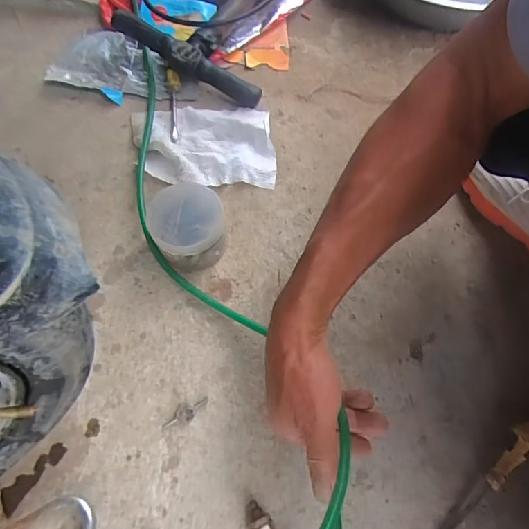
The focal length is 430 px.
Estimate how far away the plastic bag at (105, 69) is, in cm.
65.5
